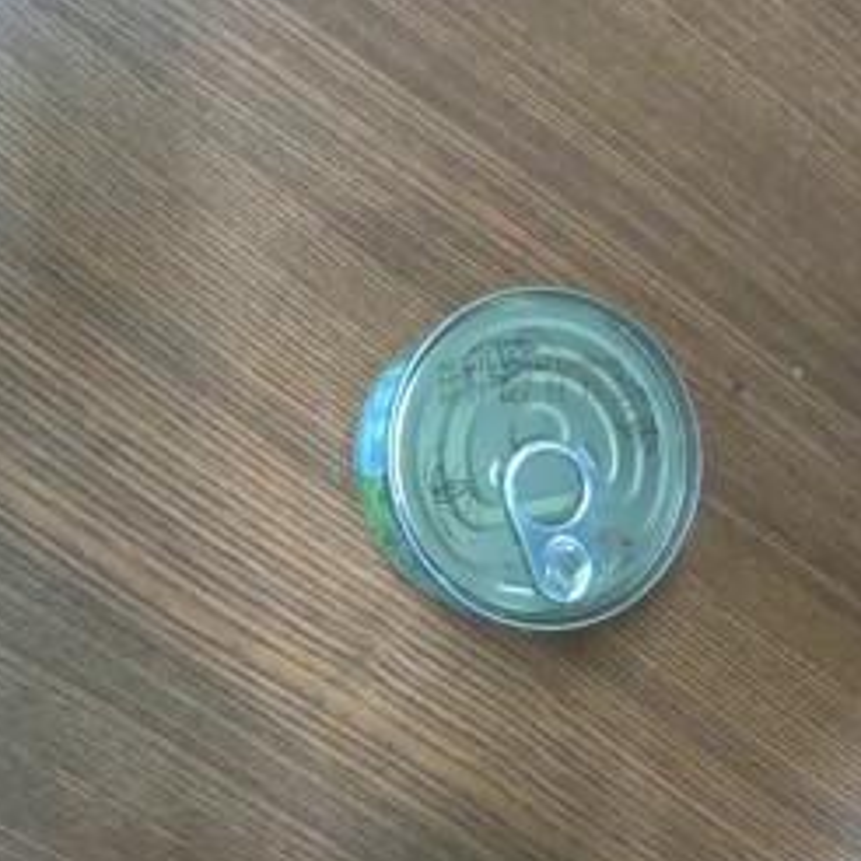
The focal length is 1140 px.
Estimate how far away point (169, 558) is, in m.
0.256
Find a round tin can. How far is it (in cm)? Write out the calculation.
Location: (526, 460)
Edge pixels: (378, 379), (688, 534)
Apparent size = sqrt((688 - 378)**2 + (534 - 379)**2) = 347 px
Physical size ~ 7.9 cm
Depth = focal length * physical size / apparent size = 1140 * 7.9 / 347 = 26.0 cm
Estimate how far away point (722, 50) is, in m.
0.315
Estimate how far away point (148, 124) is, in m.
0.265
